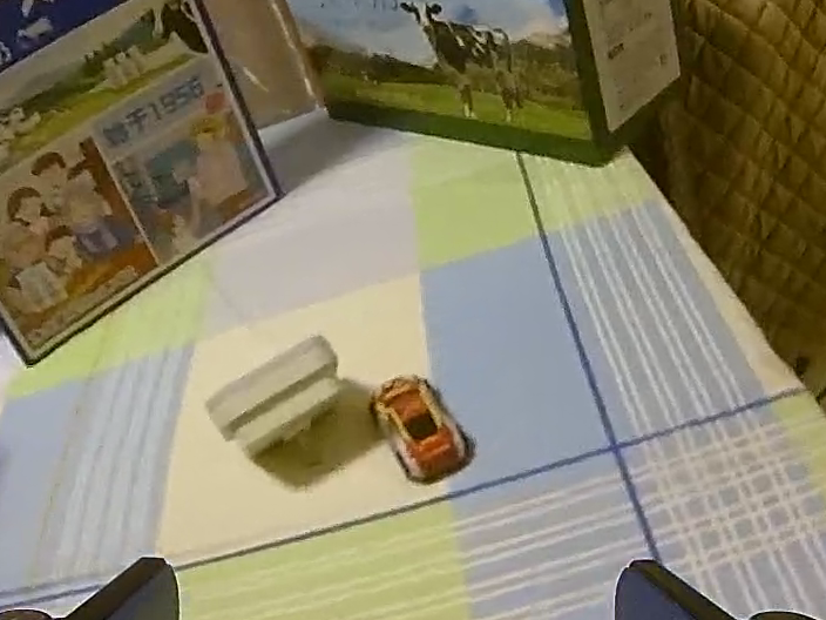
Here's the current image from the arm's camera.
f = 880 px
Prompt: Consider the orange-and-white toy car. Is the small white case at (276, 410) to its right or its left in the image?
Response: left

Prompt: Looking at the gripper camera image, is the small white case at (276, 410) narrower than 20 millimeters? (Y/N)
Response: N

